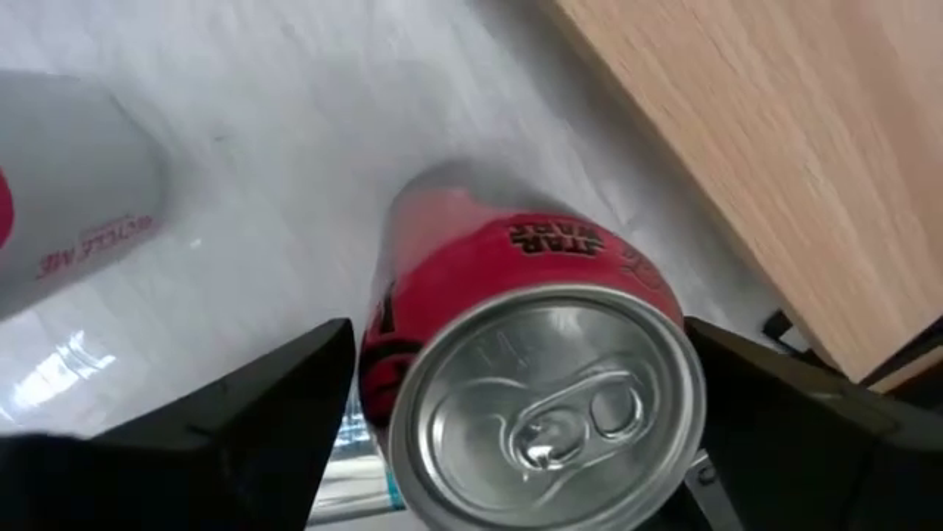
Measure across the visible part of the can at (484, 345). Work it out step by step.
True size ≈ 5.8 cm
Edges: (363, 345), (690, 345)
Size in pixels = 690 - 363 = 327 px
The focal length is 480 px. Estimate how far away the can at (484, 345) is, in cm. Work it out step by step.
Distance from the camera = focal length * true size / size in pixels = 480 * 5.8 / 327 = 8.5 cm
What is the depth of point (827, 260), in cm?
17.0
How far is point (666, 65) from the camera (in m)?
0.145
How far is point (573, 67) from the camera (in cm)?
18.3
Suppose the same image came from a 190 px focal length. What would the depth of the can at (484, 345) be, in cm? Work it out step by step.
Distance from the camera = focal length * true size / size in pixels = 190 * 5.8 / 327 = 3.4 cm
